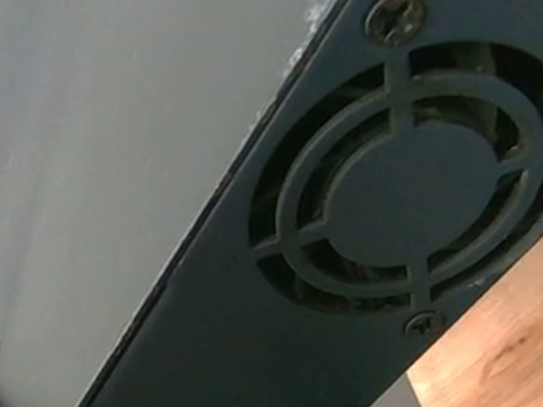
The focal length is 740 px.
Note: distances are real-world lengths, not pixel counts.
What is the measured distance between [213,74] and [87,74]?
59mm

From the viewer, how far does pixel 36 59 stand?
0.188 m

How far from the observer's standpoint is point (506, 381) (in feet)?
1.316

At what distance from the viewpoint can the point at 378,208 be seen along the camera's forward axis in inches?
3.36

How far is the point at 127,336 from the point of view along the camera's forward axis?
0.291 feet

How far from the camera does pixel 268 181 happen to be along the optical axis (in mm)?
80

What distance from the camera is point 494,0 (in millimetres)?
73

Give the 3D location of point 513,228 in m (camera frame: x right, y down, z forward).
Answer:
(0.029, 0.003, 0.094)

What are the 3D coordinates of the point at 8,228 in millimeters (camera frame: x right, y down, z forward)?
(-60, 5, 163)

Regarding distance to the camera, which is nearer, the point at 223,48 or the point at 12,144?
the point at 223,48

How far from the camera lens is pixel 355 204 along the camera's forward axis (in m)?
0.084

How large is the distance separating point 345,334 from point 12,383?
6.4 centimetres

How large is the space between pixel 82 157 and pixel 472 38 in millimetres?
72

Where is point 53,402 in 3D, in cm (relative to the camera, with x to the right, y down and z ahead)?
(-3.2, 2.9, 10.3)

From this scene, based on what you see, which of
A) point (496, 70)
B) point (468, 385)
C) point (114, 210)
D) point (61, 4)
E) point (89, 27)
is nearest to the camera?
point (496, 70)

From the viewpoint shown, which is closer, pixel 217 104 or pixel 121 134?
pixel 217 104

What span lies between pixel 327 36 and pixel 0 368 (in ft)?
0.323

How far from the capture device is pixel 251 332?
0.094m

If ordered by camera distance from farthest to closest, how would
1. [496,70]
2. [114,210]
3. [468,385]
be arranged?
[468,385], [114,210], [496,70]

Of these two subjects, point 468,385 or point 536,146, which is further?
point 468,385

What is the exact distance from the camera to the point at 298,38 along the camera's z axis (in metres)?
0.073

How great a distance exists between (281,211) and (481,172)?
0.074 feet
